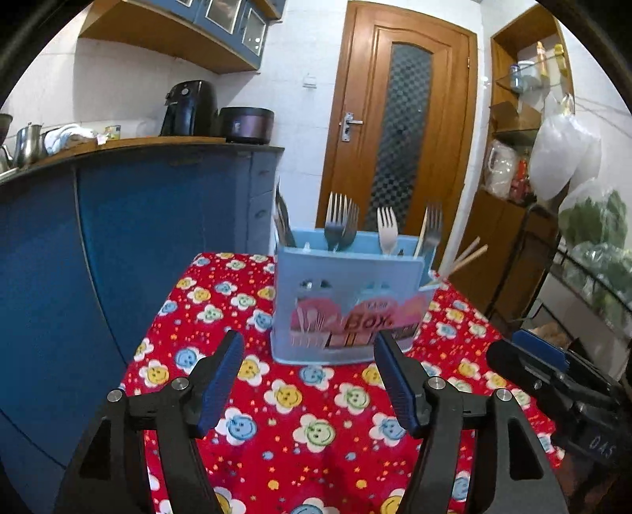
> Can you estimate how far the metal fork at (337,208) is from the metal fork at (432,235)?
12.5 cm.
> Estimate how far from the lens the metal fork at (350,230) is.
26.0 cm.
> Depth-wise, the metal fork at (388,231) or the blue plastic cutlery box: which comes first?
The blue plastic cutlery box.
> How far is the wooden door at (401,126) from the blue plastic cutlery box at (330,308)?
138.8 cm.
